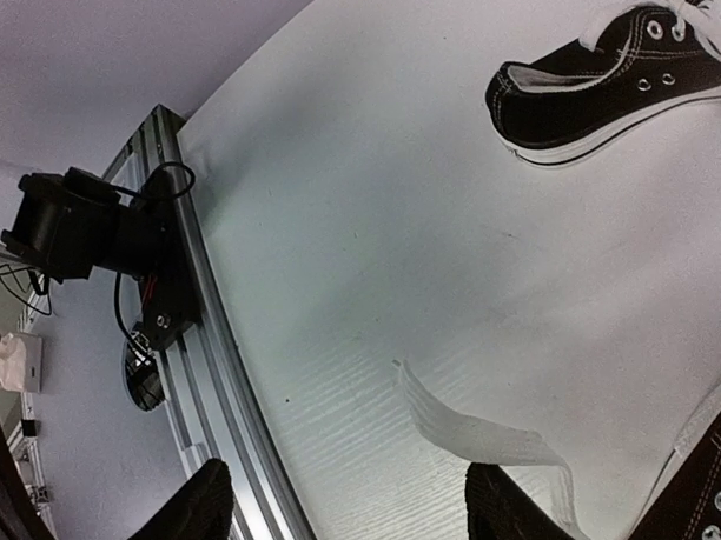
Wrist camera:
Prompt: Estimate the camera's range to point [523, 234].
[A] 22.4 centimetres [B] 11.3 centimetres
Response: [A]

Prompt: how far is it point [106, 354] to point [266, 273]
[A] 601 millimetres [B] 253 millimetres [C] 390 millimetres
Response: [B]

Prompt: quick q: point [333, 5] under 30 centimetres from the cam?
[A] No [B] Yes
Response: [A]

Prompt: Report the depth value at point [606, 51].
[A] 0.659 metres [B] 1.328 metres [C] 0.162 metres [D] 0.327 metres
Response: [C]

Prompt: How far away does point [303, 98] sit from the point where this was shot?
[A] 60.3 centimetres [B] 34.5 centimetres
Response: [B]

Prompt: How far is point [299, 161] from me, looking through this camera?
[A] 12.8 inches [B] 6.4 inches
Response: [A]

